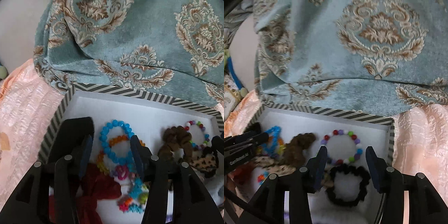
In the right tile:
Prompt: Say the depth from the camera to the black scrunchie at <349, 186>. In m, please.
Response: 0.121 metres

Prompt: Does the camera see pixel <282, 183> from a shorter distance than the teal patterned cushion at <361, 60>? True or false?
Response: true

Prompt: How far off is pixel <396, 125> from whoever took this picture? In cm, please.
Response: 17.3 centimetres

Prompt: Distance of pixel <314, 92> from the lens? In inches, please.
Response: 10.4 inches

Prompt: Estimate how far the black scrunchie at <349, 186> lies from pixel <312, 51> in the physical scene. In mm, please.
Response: 310 millimetres

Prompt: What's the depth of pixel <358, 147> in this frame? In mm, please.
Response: 159 millimetres

